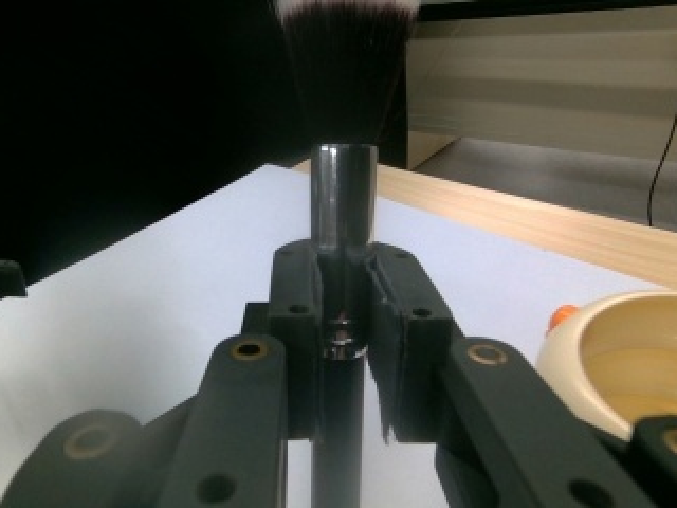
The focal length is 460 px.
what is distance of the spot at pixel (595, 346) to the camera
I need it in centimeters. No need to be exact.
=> 20 centimeters
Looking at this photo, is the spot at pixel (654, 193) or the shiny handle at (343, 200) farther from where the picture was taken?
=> the spot at pixel (654, 193)
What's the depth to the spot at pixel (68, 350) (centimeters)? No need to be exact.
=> 37 centimeters
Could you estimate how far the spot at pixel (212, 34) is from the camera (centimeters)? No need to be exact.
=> 89 centimeters
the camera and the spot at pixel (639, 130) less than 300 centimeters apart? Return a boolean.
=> true
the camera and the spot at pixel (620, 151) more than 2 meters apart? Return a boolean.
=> false
